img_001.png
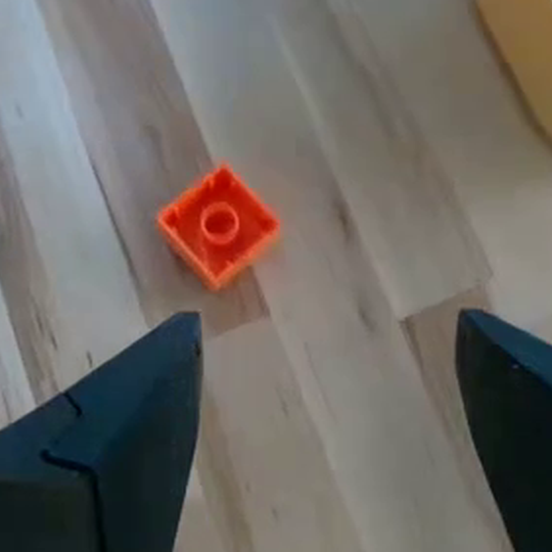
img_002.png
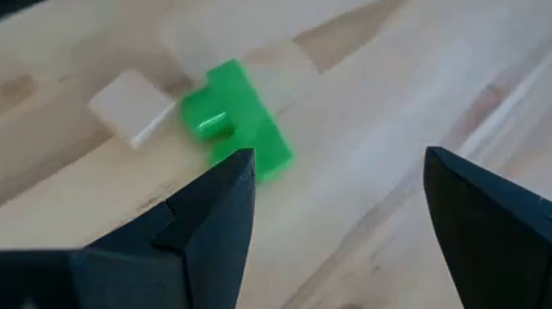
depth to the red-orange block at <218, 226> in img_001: 22.4 cm
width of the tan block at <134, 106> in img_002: 3.3 cm
